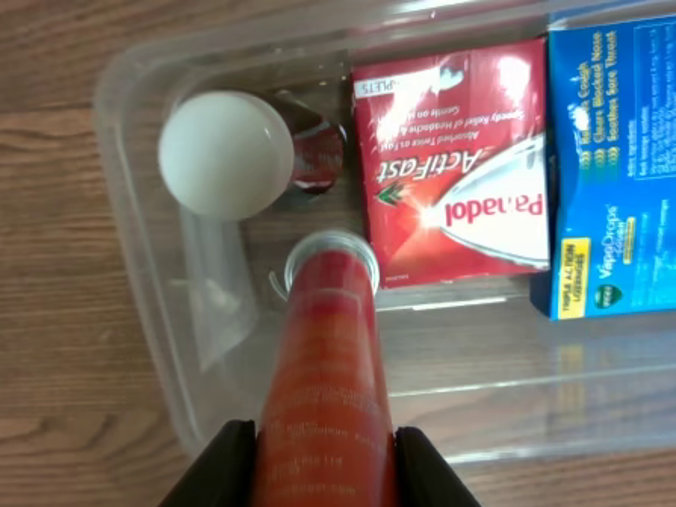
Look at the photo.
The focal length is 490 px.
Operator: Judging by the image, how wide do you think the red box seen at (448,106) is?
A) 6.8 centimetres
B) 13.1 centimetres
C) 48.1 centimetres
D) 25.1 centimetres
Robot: A)
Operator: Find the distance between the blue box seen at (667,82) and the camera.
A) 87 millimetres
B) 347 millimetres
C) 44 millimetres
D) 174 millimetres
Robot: D)
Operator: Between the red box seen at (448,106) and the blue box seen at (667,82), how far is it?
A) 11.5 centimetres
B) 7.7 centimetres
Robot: B)
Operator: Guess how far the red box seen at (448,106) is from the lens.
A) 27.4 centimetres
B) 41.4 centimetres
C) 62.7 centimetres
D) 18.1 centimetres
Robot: D)
